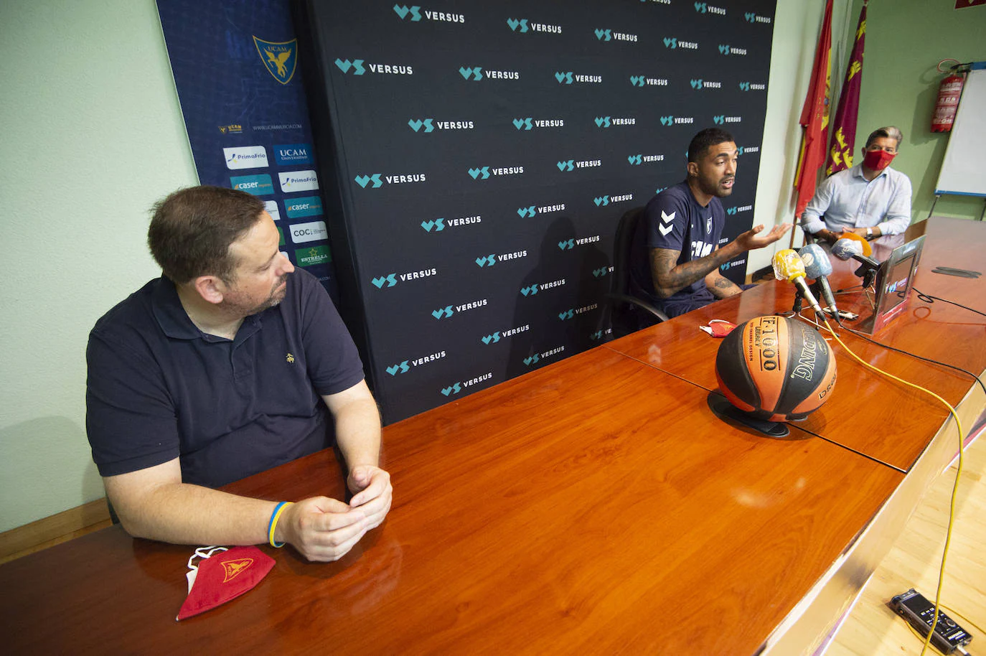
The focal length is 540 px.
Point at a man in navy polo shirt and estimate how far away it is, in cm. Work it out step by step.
Pixel: (228, 387)
Opposite edges: (178, 192), (275, 545)
Size in the image = √((275 − 178)² + (545 − 192)²) = 366 px
True size ≈ 67.4 cm
Distance = focal length × true size / size in the image = 540 × 67.4 / 366 = 99.4 cm
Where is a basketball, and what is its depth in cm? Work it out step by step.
Pixel: (775, 368)
Opposite edges: (716, 357), (834, 379)
Size in the image = √((834 − 716)² + (379 − 357)²) = 120 px
True size ≈ 22.7 cm
Distance = focal length × true size / size in the image = 540 × 22.7 / 120 = 102.2 cm
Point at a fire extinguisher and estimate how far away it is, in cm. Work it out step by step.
Pixel: (948, 99)
Opposite edges: (940, 131), (956, 59)
Size in the image = √((956 − 940)² + (131 − 59)²) = 74 px
True size ≈ 46.5 cm
Distance = focal length × true size / size in the image = 540 × 46.5 / 74 = 339.3 cm
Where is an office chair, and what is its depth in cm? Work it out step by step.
Pixel: (624, 286)
Opposite edges: (623, 214), (631, 331)
Size in the image = √((631 − 623)² + (331 − 214)²) = 117 px
True size ≈ 43.5 cm
Distance = focal length × true size / size in the image = 540 × 43.5 / 117 = 200.8 cm
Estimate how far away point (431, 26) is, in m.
1.843
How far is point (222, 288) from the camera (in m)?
0.977
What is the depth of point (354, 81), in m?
1.732
